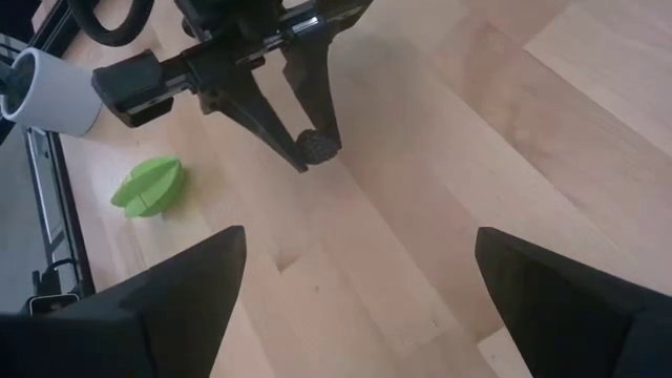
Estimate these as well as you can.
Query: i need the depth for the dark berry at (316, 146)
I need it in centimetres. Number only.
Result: 22.1
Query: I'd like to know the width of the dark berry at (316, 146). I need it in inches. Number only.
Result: 0.9
